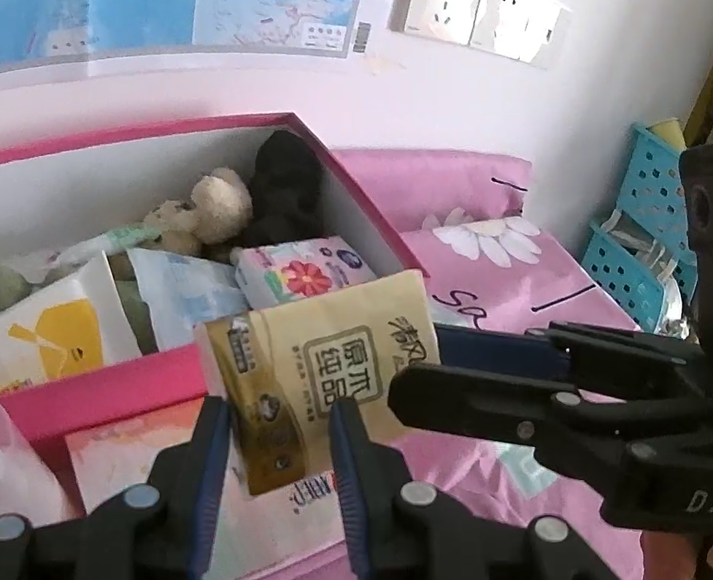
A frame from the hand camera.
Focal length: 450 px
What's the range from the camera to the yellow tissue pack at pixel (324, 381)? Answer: That's 0.124 m.
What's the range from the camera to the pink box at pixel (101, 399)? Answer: That's 0.159 m.
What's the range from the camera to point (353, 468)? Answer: That's 0.090 m.
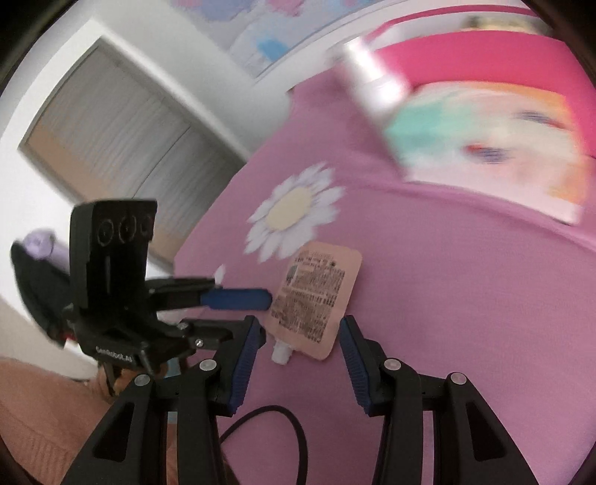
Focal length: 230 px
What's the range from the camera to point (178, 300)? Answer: That's 0.177 m.
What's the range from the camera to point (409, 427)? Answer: That's 0.046 m.
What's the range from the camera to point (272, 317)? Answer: That's 0.156 m.
